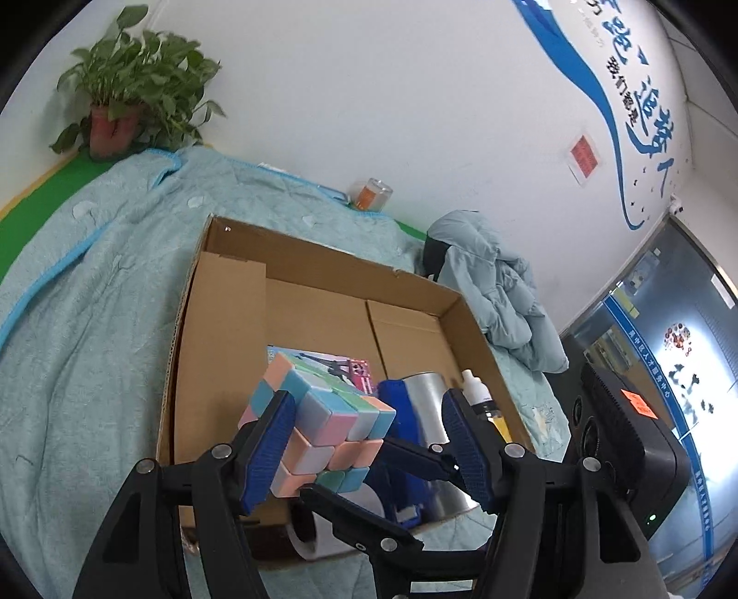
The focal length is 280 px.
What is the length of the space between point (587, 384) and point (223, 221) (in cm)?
38.2

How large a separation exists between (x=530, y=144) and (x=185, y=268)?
1.167 m

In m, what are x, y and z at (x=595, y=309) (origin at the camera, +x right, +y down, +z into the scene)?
(2.071, -0.091, 1.983)

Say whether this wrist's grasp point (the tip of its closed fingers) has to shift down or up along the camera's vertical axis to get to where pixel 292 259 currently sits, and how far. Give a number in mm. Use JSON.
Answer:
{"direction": "up", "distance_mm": 118}

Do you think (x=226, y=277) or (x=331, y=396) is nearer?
(x=331, y=396)

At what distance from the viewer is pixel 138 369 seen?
0.207m

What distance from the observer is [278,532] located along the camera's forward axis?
15.0 centimetres

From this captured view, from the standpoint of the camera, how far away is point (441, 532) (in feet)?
0.863

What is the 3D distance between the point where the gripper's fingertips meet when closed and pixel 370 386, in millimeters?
191

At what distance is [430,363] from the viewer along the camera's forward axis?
45.6 centimetres

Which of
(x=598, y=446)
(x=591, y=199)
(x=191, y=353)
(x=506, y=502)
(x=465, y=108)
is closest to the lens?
(x=506, y=502)

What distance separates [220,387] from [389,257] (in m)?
0.551

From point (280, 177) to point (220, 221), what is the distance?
410 millimetres

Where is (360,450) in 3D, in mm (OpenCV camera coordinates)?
(-4, 67, 135)

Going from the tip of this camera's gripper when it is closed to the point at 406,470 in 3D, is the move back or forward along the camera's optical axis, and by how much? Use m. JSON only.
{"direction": "forward", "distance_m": 0.022}

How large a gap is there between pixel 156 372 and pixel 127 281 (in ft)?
0.447

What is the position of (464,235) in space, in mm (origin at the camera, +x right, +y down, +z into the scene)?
(226, -201, 629)

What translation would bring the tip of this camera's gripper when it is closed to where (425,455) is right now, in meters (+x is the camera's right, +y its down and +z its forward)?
(0.033, 0.043, 0.016)

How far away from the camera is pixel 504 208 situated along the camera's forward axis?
1.037 meters

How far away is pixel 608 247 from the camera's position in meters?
1.436

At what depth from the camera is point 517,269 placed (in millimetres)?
634

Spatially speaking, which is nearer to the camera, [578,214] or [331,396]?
[331,396]

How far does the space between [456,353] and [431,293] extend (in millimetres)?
121

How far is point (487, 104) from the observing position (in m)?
0.673

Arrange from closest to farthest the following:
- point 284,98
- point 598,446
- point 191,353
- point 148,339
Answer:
point 598,446 < point 191,353 < point 148,339 < point 284,98

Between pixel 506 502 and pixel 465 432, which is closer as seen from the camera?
pixel 506 502

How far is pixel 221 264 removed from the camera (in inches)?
10.57
